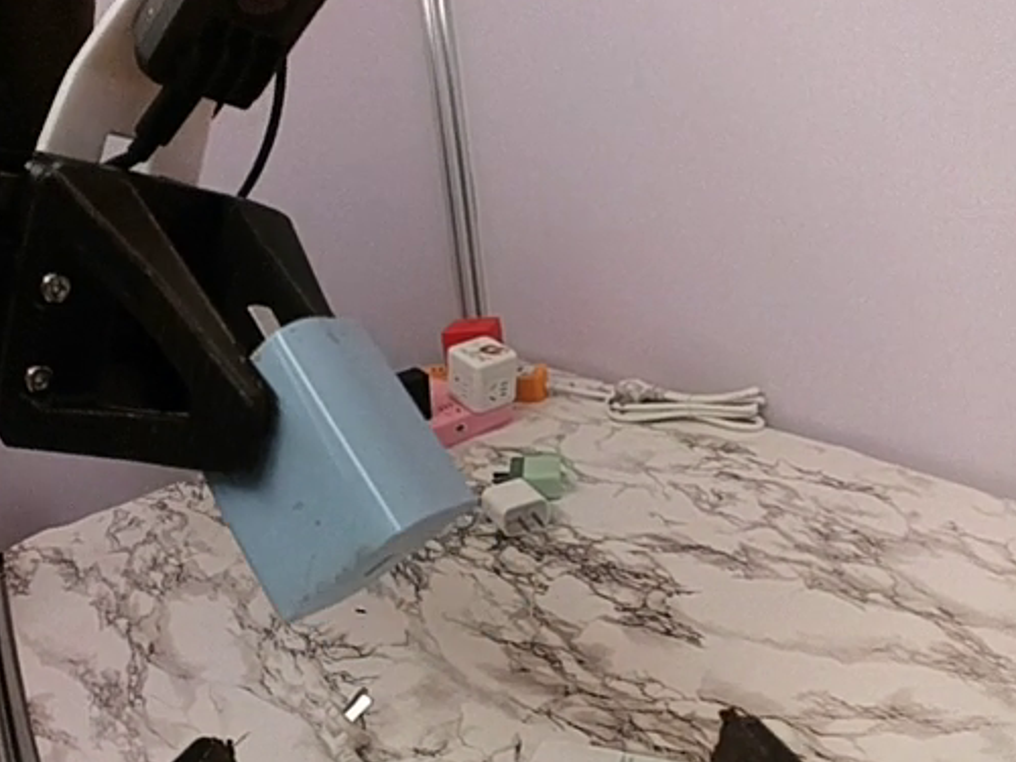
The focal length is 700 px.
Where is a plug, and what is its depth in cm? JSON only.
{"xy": [517, 506], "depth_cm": 55.7}
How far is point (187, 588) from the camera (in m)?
0.540
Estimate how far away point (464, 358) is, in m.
0.724
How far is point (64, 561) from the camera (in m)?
0.599
